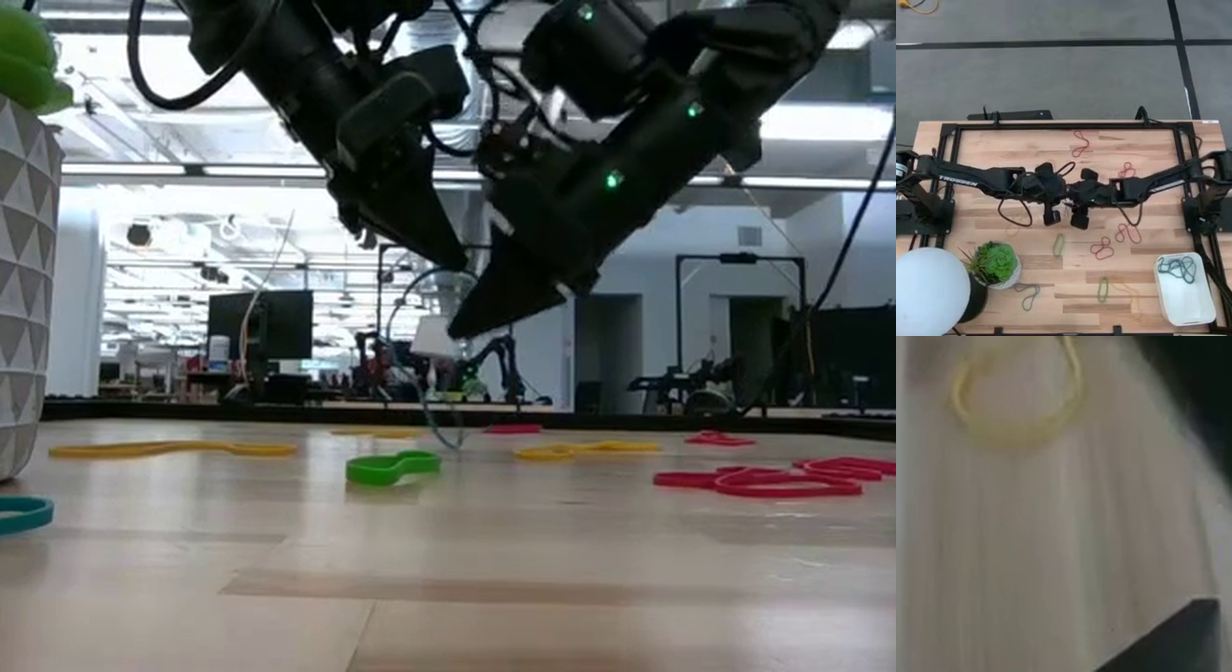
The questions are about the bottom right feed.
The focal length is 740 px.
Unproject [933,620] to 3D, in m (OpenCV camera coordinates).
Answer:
(-0.031, 0.029, 0.197)

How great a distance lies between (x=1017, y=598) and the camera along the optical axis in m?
0.197

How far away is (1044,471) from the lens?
0.700 feet

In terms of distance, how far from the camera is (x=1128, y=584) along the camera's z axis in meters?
0.194

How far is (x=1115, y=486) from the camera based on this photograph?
208 mm

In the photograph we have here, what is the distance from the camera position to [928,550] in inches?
8.14

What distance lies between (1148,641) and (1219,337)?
4.6 centimetres

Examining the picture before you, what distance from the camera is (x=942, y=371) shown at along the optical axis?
0.235 metres

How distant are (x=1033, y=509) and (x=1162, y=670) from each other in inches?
5.17

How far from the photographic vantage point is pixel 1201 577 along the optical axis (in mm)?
191

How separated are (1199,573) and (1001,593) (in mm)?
50

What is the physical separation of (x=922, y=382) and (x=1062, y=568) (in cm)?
7.5

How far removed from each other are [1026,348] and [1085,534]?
0.219 feet

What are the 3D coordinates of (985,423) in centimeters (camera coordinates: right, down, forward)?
(-2.1, -2.3, 22.4)

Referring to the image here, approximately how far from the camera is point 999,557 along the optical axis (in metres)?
0.203

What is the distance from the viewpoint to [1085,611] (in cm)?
19.2

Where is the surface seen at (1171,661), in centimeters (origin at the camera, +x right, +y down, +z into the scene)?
(1.2, 1.8, 8.2)
